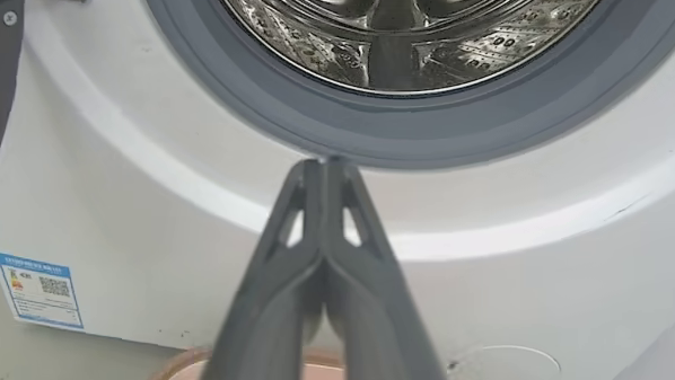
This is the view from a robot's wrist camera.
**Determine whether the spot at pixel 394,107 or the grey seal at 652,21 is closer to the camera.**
the grey seal at 652,21

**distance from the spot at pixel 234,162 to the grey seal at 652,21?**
301 mm

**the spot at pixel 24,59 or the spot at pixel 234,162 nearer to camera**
the spot at pixel 24,59

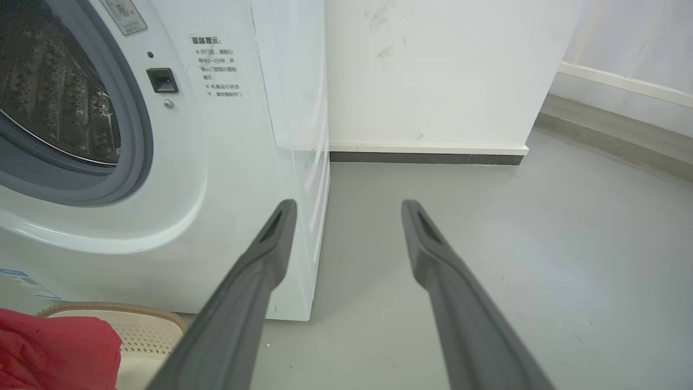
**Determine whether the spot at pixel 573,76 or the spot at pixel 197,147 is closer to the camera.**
the spot at pixel 197,147

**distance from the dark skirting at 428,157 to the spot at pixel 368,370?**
708 mm

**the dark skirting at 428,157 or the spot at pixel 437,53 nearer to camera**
the spot at pixel 437,53

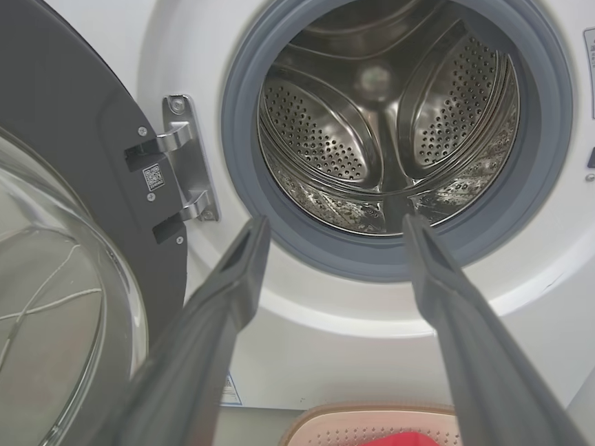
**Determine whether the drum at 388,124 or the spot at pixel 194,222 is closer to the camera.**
the spot at pixel 194,222

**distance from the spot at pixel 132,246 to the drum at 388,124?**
550 mm

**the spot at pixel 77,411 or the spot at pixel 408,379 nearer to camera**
the spot at pixel 77,411

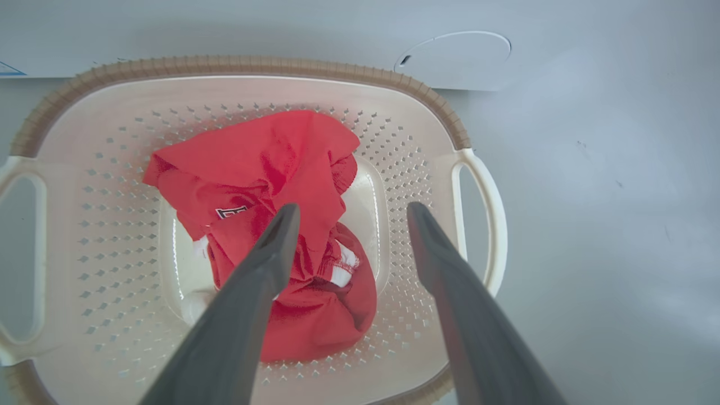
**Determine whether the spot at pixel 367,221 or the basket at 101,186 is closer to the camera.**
the basket at 101,186

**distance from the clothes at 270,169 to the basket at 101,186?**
125 mm

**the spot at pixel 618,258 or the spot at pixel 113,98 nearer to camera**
the spot at pixel 113,98

